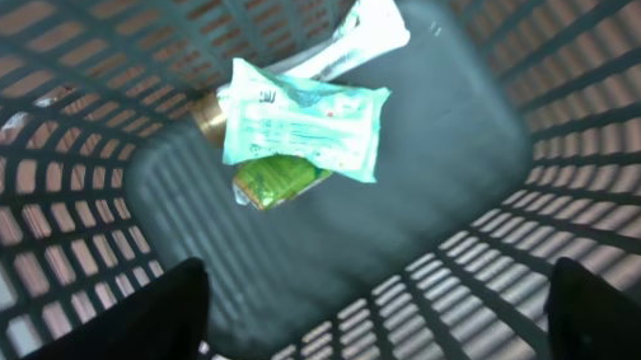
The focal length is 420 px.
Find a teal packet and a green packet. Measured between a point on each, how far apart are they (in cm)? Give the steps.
Teal packet: pixel (298, 116), depth ~ 33.3 cm
Green packet: pixel (275, 177), depth ~ 34.7 cm
Offset across the image ~ 5.5 cm
Depth offset = 34.7 - 33.3 = 1.4 cm
Straight-line distance = sqrt(offset across the image**2 + depth offset**2) = sqrt(5.5**2 + 1.4**2) = 5.7 cm
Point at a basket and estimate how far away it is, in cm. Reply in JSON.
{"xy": [578, 118], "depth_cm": 33.3}
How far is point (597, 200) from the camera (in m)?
0.282
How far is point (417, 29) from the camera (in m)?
0.427
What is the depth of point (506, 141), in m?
0.417
